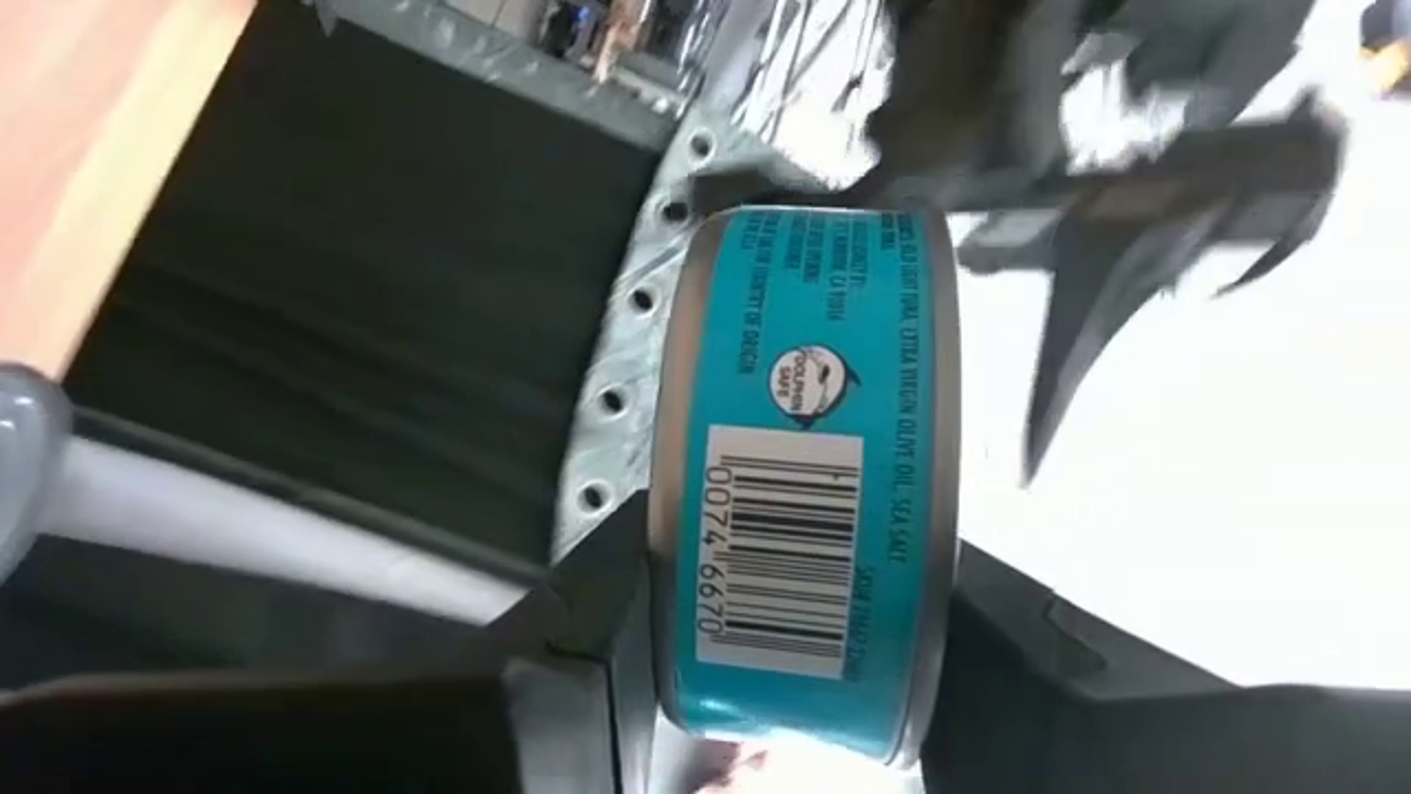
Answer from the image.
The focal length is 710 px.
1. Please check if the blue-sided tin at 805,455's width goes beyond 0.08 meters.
nope
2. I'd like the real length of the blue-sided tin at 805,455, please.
0.068 meters
